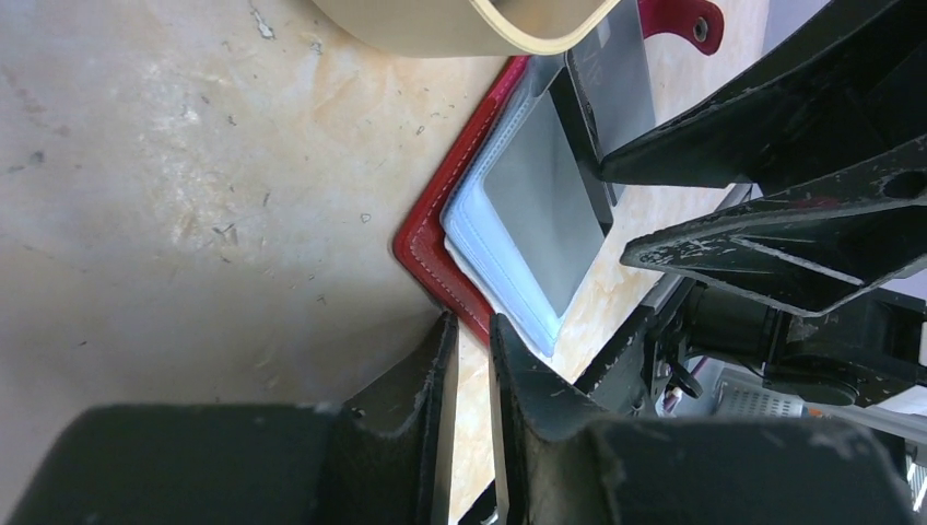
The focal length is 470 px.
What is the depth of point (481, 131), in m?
0.142
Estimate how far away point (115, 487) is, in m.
0.030
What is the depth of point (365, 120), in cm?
11.2
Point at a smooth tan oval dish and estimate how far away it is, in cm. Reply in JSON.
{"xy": [417, 27], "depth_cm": 8.3}
